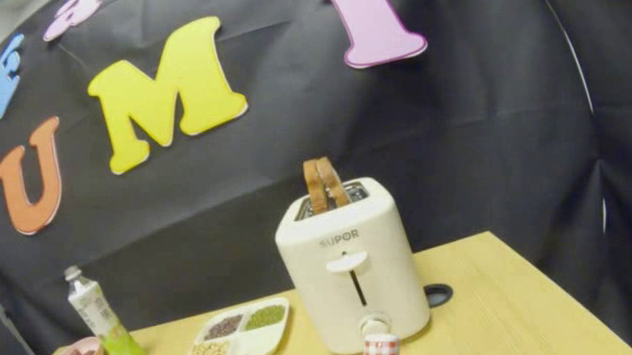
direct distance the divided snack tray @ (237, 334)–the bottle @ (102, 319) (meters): 0.24
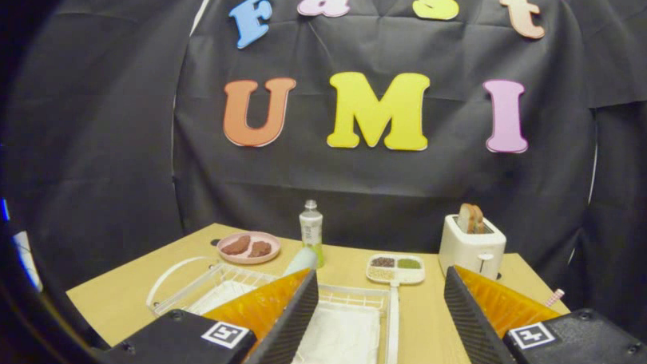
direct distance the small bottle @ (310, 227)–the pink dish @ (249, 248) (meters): 0.25
